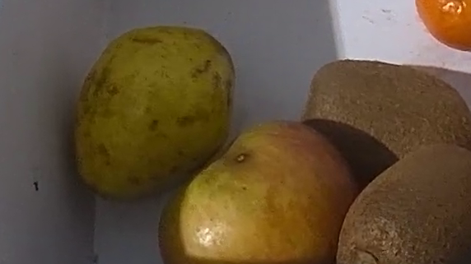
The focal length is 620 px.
Can you tell me if the green pear is narrow enough for a gripper that opens to 1 in?
nope
left or right: which way does the green pear go to reach the yellow-red apple?
right
In the image, should the yellow-red apple move up or down to reach the green pear?
up
